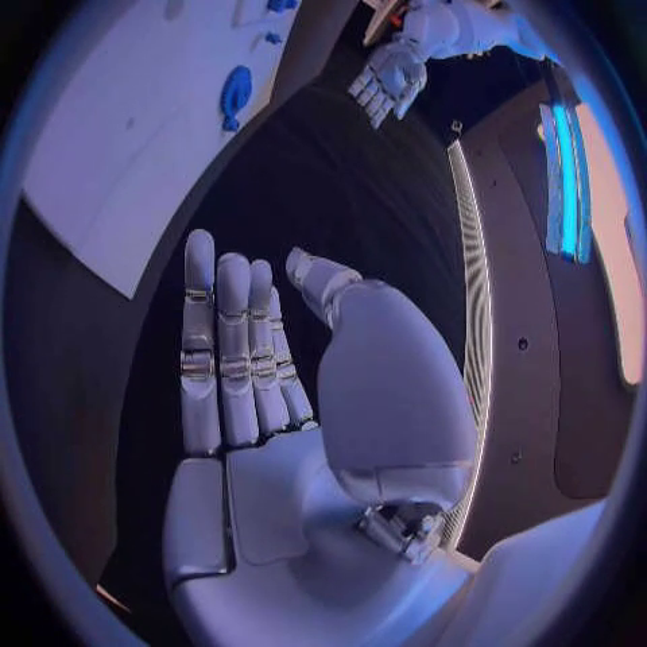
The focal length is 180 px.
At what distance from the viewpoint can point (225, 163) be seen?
281mm

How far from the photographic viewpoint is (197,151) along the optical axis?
170 mm

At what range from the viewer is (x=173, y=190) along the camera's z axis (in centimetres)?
16.4

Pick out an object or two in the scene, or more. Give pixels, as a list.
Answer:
- board (134,135)
- disc (236,95)
